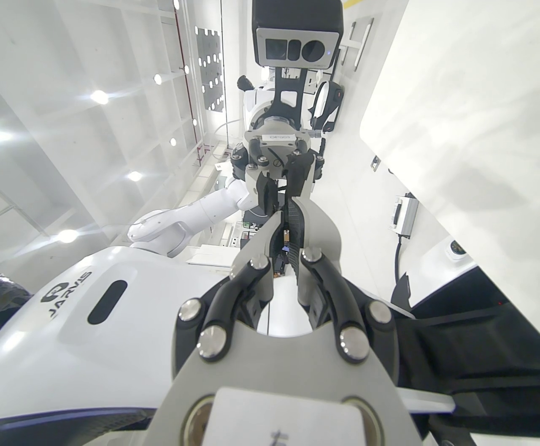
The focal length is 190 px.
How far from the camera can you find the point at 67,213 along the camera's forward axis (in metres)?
3.85

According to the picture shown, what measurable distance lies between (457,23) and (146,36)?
7.25 meters

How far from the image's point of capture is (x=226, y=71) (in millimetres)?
6339

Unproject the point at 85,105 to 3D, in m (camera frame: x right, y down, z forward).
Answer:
(-4.078, -2.090, 3.807)

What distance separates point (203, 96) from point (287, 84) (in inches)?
327.18

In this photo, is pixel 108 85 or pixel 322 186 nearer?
pixel 322 186

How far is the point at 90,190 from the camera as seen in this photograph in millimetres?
4157

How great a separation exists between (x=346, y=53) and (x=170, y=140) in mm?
5808

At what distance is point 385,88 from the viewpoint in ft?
1.64

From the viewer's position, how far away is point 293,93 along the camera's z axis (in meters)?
0.23

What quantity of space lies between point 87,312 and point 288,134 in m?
0.40

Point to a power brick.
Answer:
(404, 217)

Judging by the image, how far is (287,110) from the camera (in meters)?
0.23

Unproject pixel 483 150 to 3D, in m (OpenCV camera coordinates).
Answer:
(0.268, -0.079, 0.255)

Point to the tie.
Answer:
[286,213]

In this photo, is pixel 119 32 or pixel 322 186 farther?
pixel 119 32

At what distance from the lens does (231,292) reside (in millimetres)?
74

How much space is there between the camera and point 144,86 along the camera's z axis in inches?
197.23

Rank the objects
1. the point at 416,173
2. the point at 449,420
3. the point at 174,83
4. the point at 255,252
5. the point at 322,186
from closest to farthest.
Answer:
the point at 255,252 → the point at 416,173 → the point at 449,420 → the point at 322,186 → the point at 174,83
